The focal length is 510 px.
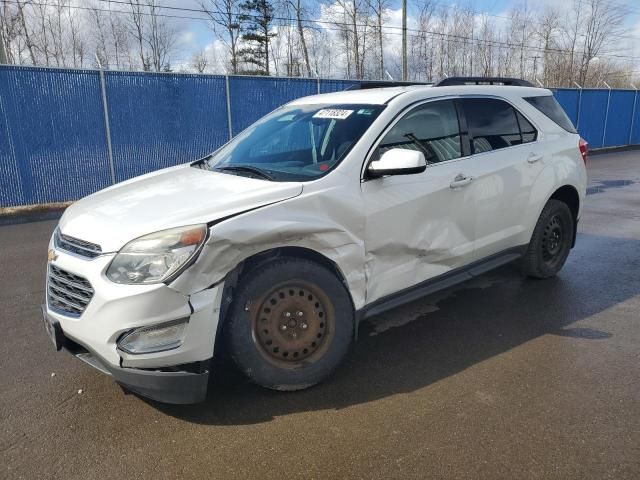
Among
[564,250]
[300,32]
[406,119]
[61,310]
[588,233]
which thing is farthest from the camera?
[300,32]

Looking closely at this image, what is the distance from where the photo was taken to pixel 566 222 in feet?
17.2

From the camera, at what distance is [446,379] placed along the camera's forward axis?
3.39 meters

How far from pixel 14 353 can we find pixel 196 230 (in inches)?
85.3

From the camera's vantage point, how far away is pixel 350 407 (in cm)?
307

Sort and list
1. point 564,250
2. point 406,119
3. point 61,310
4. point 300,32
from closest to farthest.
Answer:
1. point 61,310
2. point 406,119
3. point 564,250
4. point 300,32

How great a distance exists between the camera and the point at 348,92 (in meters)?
4.43

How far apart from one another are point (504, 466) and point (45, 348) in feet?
10.9

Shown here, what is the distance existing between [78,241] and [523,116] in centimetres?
395

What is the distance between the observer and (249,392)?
10.6ft

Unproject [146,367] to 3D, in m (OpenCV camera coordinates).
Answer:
(-0.92, 0.68, 2.72)

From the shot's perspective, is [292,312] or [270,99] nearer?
[292,312]

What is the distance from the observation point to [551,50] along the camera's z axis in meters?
37.5

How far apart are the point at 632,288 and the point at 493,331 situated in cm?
196

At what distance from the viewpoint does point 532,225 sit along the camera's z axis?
4805 mm

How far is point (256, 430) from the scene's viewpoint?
2.87 m

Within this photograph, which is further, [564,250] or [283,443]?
[564,250]

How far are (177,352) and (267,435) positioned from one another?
68 centimetres

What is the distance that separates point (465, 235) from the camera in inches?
161

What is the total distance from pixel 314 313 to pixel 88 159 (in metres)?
9.32

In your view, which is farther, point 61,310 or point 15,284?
point 15,284

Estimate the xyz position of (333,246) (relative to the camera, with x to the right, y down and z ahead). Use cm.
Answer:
(8, 4, 321)

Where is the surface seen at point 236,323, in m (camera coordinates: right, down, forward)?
(-0.48, 0.48, 2.91)
